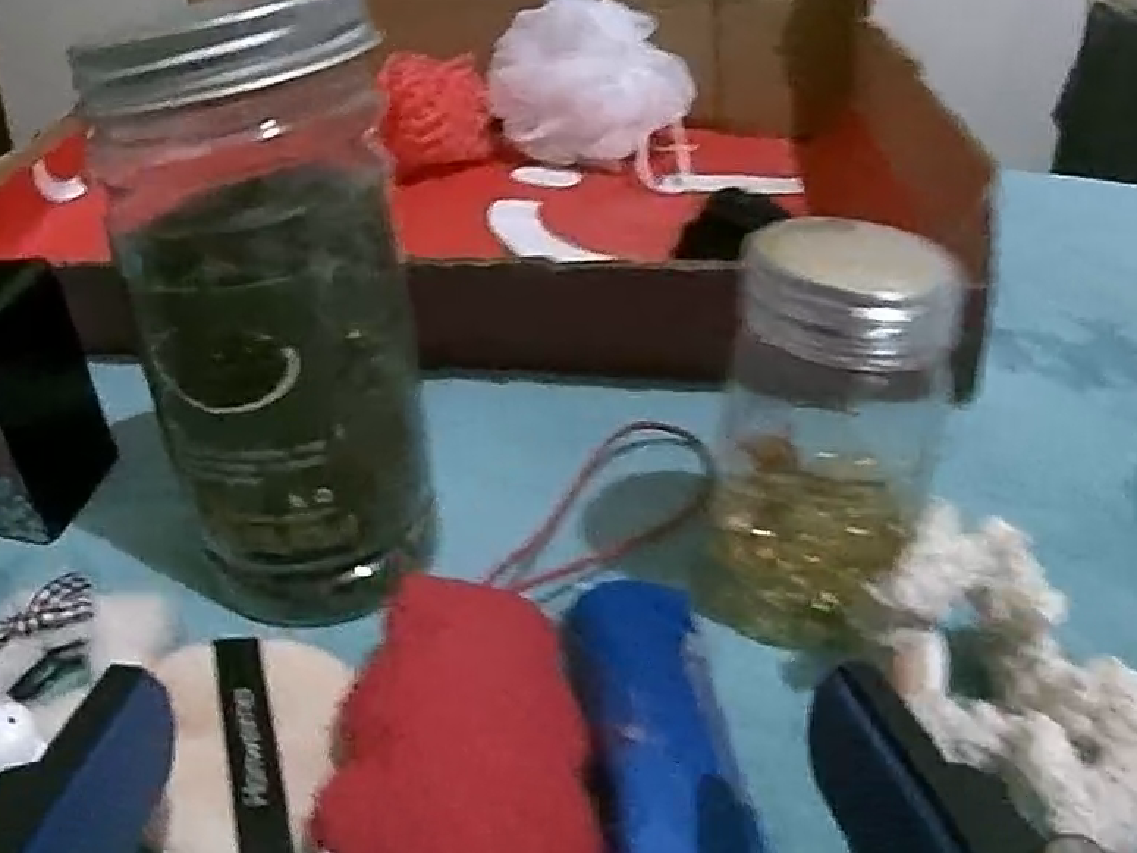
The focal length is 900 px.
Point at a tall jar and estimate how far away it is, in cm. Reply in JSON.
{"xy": [275, 323], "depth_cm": 15.5}
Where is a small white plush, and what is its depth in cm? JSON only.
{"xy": [47, 676], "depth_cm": 16.8}
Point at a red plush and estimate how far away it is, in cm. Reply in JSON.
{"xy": [465, 778], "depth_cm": 12.4}
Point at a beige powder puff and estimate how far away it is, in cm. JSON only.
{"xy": [214, 756], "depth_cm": 14.8}
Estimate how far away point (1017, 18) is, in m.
1.018
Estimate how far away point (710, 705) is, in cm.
15.4
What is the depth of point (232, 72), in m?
0.130
